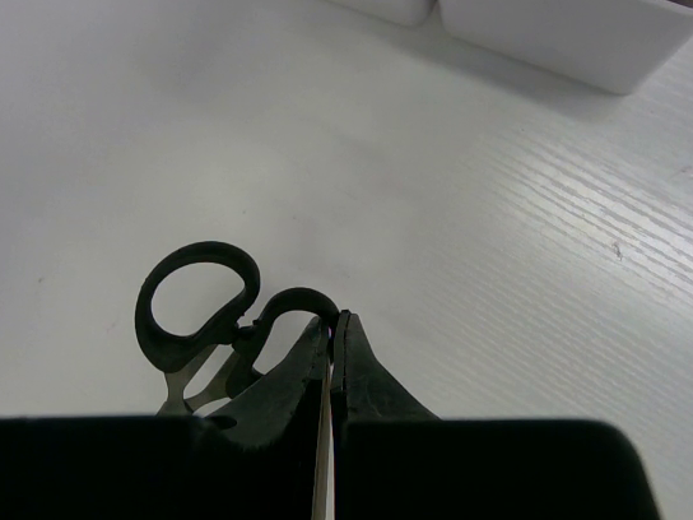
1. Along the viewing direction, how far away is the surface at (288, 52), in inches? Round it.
10 inches
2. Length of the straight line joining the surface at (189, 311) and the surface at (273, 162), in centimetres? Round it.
9 centimetres
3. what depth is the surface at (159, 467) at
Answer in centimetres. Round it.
3 centimetres
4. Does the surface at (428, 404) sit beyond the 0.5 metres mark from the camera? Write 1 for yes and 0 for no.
0
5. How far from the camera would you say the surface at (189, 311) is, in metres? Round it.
0.25 metres
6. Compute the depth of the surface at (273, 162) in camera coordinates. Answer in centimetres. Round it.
25 centimetres
